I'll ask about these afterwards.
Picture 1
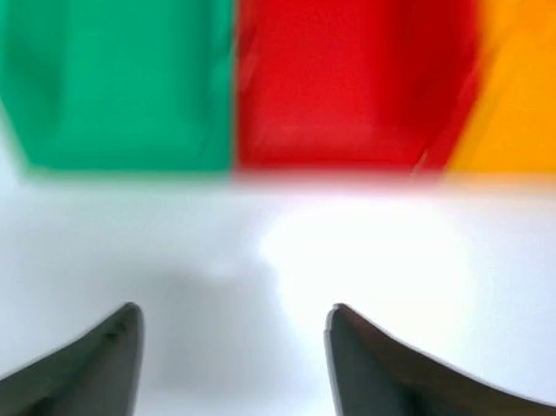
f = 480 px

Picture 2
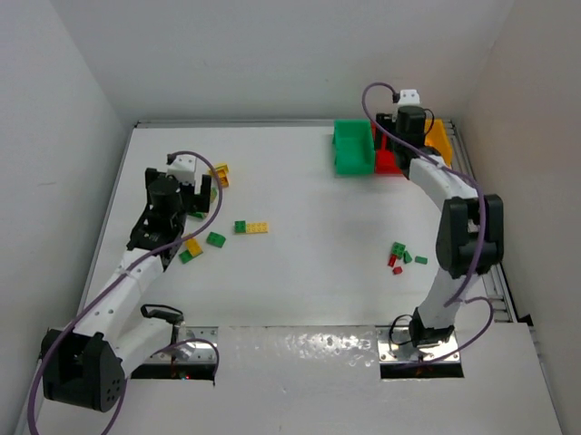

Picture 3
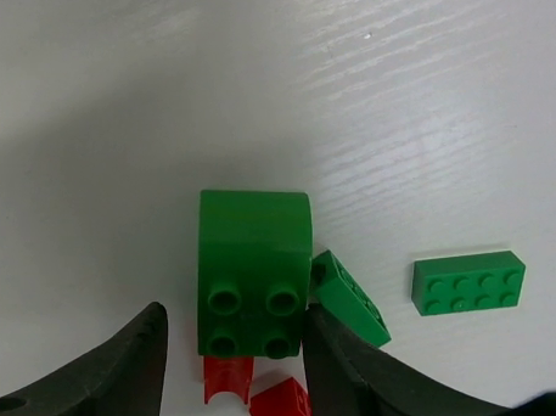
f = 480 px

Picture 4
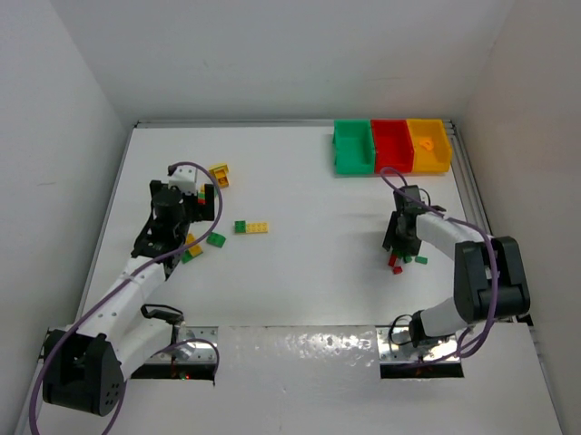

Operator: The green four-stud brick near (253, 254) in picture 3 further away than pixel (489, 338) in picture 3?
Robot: No
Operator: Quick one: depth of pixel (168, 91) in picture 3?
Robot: 5.0 inches
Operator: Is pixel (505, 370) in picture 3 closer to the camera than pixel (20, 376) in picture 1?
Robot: No
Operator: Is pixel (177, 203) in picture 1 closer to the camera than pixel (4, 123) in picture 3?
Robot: No
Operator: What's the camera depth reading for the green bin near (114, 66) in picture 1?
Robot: 11.8 inches
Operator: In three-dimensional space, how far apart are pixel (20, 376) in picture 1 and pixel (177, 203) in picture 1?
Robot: 8.5 inches
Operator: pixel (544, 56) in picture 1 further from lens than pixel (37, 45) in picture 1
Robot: Yes
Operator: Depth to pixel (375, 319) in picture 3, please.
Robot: 5.9 inches
